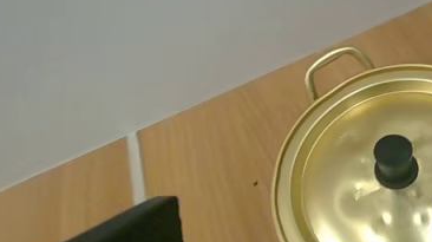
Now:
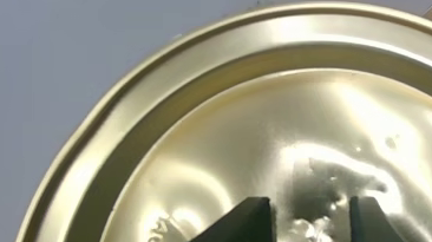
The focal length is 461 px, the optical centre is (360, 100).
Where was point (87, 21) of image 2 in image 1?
out of view
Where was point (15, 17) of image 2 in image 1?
out of view
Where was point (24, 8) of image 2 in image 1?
out of view
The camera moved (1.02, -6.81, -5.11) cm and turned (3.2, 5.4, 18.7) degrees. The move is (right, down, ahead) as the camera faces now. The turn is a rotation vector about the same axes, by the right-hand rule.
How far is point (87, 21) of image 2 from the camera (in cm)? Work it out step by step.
Same point in image 1: out of view, so can't triangulate
Depth ≈ 32.2 cm
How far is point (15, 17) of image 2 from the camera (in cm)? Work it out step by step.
Same point in image 1: out of view, so can't triangulate
Depth ≈ 29.3 cm
